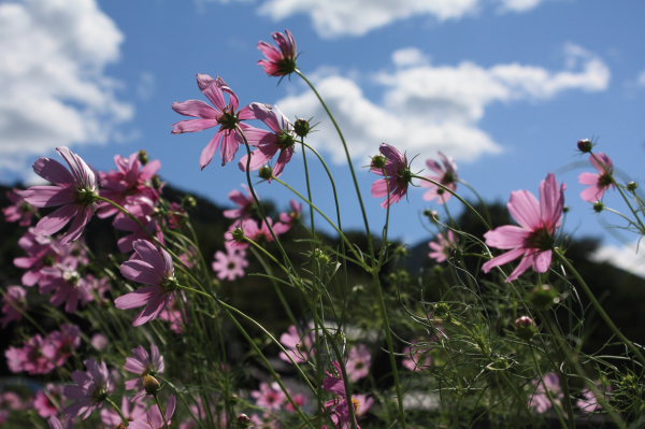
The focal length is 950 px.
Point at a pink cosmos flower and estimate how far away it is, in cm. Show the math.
Location: (529, 229)
Edges: (506, 281), (555, 176)
Apparent size = sqrt((555 - 506)**2 + (281 - 176)**2) = 116 px
Physical size ~ 7.0 cm
Depth = focal length * physical size / apparent size = 950 * 7.0 / 116 = 57.3 cm
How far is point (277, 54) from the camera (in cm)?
67.5
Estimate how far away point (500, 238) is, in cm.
57.8
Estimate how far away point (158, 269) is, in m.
0.632
